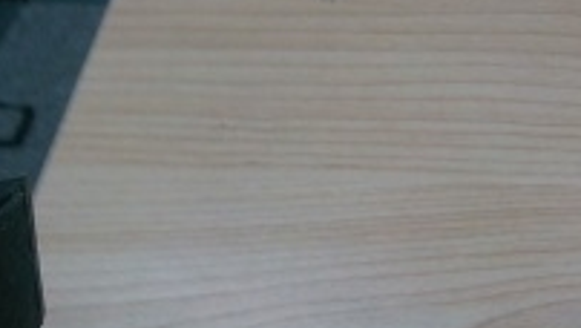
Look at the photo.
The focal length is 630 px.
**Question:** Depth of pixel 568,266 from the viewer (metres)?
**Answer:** The depth is 0.151 m.

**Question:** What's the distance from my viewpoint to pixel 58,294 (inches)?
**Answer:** 5.6 in.

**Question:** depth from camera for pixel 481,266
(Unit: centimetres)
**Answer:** Pixel 481,266 sits about 15.0 cm away.

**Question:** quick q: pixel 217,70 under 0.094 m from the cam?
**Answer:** no

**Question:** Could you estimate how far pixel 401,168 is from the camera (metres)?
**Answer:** The depth is 0.173 m.

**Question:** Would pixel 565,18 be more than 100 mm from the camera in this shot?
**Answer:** yes

